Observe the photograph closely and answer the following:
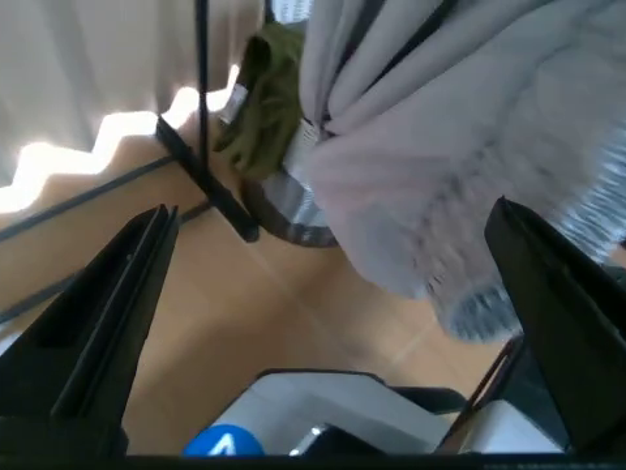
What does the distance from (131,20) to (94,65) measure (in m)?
0.115

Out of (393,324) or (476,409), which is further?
(393,324)

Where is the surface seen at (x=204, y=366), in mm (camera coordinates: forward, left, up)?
(781, 202, -243)

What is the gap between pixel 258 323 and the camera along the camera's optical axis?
84.9 cm

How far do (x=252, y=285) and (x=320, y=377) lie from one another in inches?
13.44

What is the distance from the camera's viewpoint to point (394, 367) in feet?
2.853

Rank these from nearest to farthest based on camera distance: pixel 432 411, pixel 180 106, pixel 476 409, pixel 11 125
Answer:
1. pixel 476 409
2. pixel 432 411
3. pixel 11 125
4. pixel 180 106

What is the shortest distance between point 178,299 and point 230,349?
143 mm

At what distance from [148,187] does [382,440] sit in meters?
0.709

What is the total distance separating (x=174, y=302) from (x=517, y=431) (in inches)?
25.79

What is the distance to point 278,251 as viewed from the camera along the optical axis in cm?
94.2

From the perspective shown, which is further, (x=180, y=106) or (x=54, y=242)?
(x=180, y=106)

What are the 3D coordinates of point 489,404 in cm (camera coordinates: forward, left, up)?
(35.6, -14.7, -14.1)

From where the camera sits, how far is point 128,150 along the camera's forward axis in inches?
38.14

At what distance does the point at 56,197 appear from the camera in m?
0.871

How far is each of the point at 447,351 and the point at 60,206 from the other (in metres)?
0.867

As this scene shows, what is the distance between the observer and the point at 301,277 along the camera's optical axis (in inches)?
36.40

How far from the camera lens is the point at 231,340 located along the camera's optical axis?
81.9cm

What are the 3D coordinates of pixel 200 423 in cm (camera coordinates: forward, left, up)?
(72.8, 19.6, -32.7)

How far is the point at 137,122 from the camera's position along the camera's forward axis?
3.249 ft

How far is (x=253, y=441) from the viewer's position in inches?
20.85

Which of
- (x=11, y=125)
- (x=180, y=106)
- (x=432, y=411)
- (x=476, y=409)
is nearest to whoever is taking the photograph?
(x=476, y=409)

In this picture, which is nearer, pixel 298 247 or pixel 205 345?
pixel 205 345
